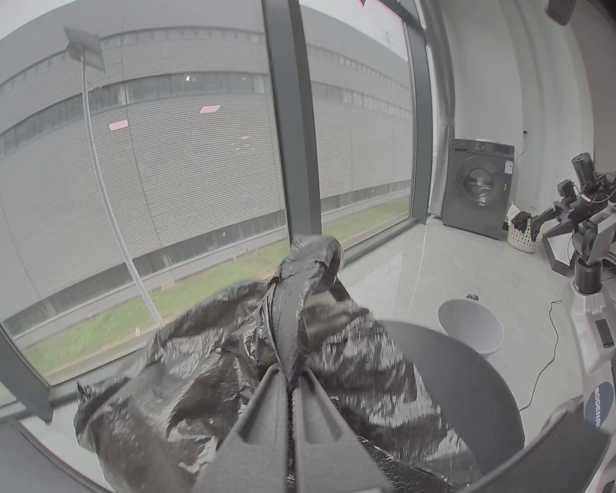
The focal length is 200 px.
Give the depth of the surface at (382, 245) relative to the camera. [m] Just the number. 1.52
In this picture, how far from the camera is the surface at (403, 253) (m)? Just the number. 1.39
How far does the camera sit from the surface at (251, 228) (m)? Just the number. 0.91
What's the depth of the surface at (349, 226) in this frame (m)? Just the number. 1.43
